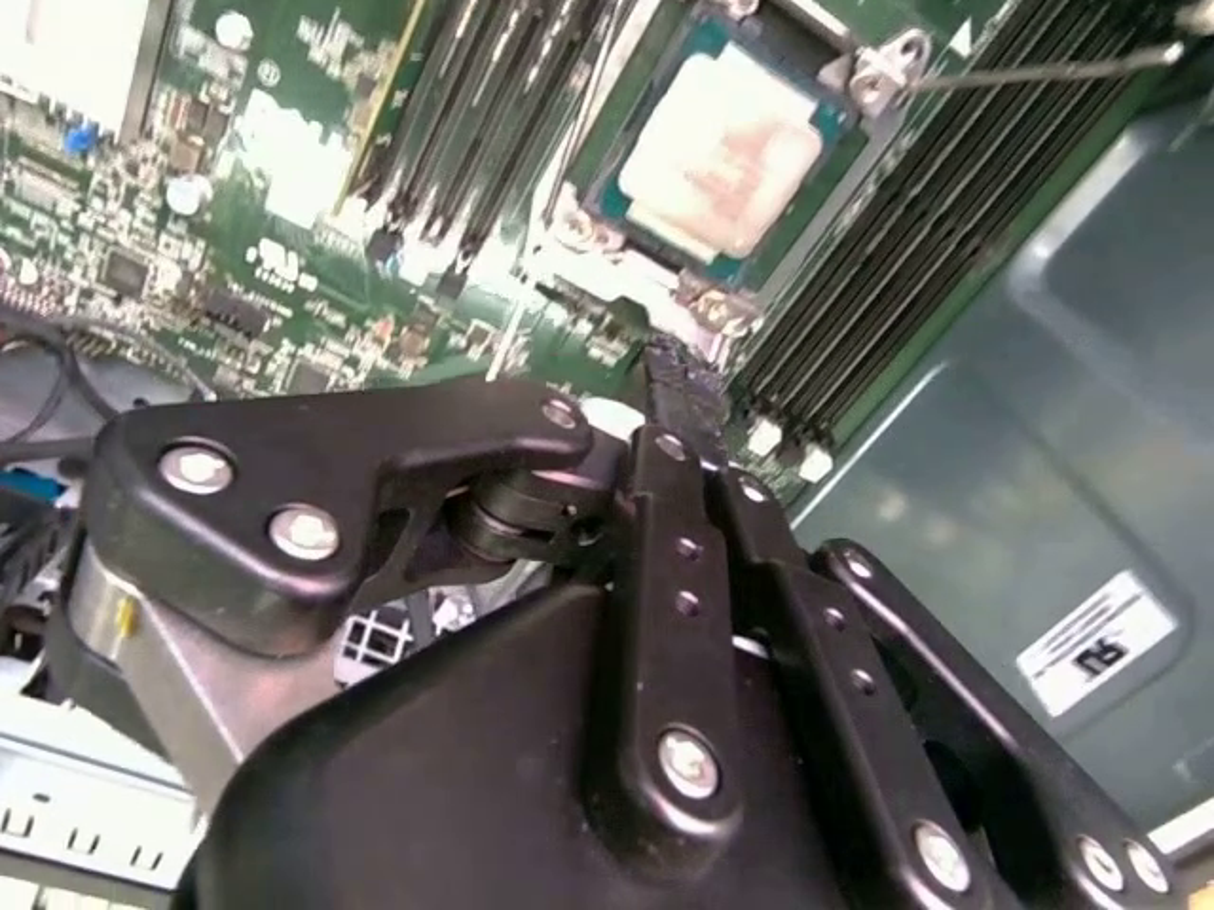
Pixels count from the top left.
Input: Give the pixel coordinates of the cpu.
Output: (731,160)
